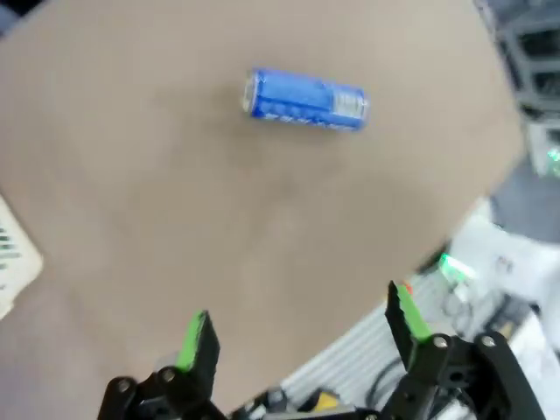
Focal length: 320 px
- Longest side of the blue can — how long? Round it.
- Best guess, 6 in.
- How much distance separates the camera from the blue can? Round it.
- The camera is 12 in from the blue can.
